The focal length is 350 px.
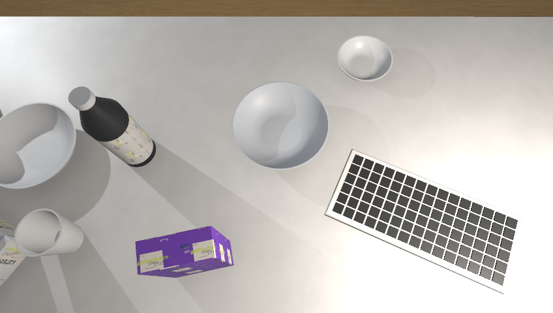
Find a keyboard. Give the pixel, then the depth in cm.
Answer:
(427, 220), 58.1 cm

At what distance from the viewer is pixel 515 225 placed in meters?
0.574

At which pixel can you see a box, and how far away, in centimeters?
[183,253], 43.5 centimeters

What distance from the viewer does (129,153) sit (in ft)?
1.930

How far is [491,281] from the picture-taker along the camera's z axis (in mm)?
548

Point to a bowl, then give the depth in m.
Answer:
[34,144], 0.664 m

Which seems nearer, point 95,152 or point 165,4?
point 95,152

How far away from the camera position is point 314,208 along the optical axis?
2.002 ft

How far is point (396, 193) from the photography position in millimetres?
598

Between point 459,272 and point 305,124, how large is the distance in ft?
1.158

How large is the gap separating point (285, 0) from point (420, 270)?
1540 mm

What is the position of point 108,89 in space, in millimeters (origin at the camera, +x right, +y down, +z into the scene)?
(-337, -136, 707)

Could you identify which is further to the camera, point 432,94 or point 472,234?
point 432,94

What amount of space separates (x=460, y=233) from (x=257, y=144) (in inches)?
14.70

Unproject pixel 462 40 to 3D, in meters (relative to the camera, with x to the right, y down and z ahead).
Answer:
(0.383, -0.238, 0.723)

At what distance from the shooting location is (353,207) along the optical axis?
0.592 m

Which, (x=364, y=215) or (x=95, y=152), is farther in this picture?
(x=95, y=152)

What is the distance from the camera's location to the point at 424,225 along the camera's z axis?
57.8 cm

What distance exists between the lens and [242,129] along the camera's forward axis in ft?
2.110

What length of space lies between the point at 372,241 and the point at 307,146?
19.8cm
